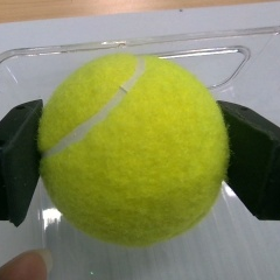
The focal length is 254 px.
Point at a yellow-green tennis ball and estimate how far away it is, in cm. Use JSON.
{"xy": [133, 147], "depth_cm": 7.2}
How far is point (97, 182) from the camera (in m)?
0.076
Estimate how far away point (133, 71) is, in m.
0.078
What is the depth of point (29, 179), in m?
0.089
